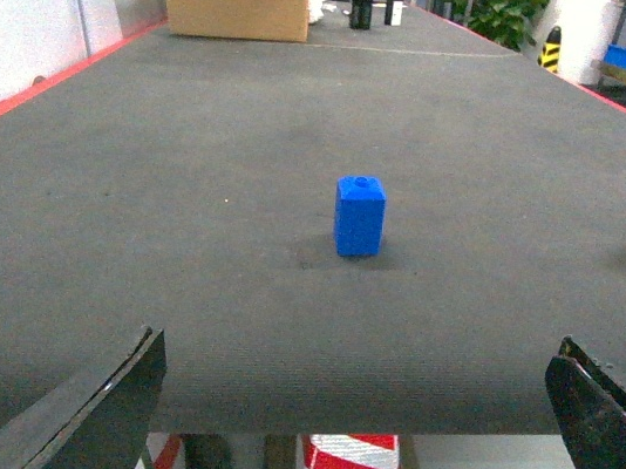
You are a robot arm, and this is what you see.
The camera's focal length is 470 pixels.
the blue block @ (x=361, y=195) real width - 2 inches
the blue block @ (x=361, y=195) longest visible dimension - 3 inches
distance from camera to the blue block @ (x=361, y=195) - 19 inches
